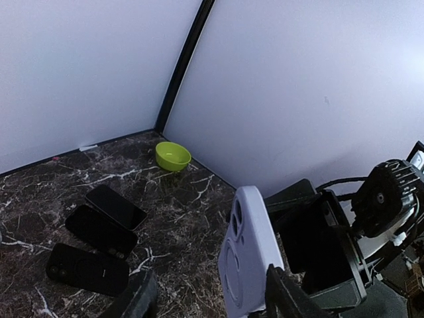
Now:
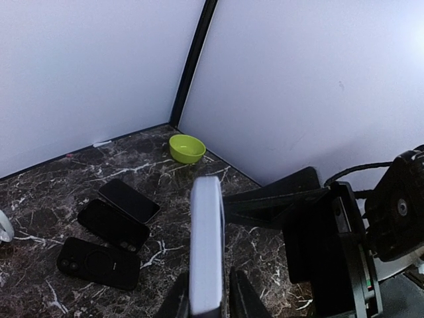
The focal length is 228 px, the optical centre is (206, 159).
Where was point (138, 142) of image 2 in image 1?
[124, 147]
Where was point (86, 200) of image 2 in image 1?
[73, 205]
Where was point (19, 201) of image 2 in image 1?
[5, 204]
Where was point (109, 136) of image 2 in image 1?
[95, 140]
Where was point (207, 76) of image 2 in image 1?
[194, 84]
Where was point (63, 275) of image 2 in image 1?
[52, 282]
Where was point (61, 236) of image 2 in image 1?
[49, 241]
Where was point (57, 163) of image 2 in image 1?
[44, 167]
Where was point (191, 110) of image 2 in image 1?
[176, 117]
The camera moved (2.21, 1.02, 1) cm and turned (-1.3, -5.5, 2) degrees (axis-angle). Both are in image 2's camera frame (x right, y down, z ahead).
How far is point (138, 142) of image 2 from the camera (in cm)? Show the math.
In image 1: (124, 147)
Lens distortion: too large to triangulate
Depth ≈ 70.6 cm
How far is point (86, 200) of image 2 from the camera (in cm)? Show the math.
In image 1: (73, 205)
Lens distortion: too large to triangulate
Depth ≈ 45.9 cm
